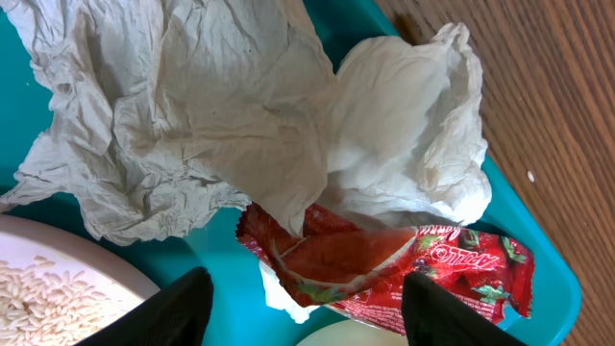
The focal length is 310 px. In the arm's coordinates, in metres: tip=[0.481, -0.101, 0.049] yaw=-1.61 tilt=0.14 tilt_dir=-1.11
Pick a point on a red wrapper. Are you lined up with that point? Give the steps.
Red wrapper: at (342, 267)
Going straight down, the gripper lands at: (301, 259)
Gap right in the picture ~ 0.015 m
Gap up in the picture ~ -0.005 m
Picture right, in the arm's axes = (cos(yaw), sin(yaw)) = (cos(-1.61), sin(-1.61)) = (-0.039, -0.999)
Picture up, in the arm's axes = (-sin(yaw), cos(yaw)) = (0.999, -0.039)
Move = gap right * picture right + gap up * picture up = 0.015 * (-0.039, -0.999) + (-0.005) * (0.999, -0.039) = (-0.006, -0.015) m
Goal = tip + move = (0.481, -0.101) + (-0.006, -0.015) = (0.475, -0.116) m
Distance to move = sqrt((-0.006)**2 + (-0.015)**2) = 0.016 m
Lined up (within 0.02 m)? 0.016 < 0.02, so yes
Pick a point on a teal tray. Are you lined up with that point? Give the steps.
Teal tray: at (246, 323)
Going straight down, the gripper lands at: (301, 259)
Gap right in the picture ~ -0.024 m
Gap up in the picture ~ -0.069 m
Picture right, in the arm's axes = (cos(yaw), sin(yaw)) = (cos(-1.61), sin(-1.61)) = (-0.039, -0.999)
Picture up, in the arm's axes = (-sin(yaw), cos(yaw)) = (0.999, -0.039)
Move = gap right * picture right + gap up * picture up = -0.024 * (-0.039, -0.999) + (-0.069) * (0.999, -0.039) = (-0.068, 0.027) m
Goal = tip + move = (0.481, -0.101) + (-0.068, 0.027) = (0.413, -0.074) m
Distance to move = sqrt((-0.068)**2 + 0.027**2) = 0.073 m
Lined up (within 0.02 m)? 0.073 >= 0.02, so no
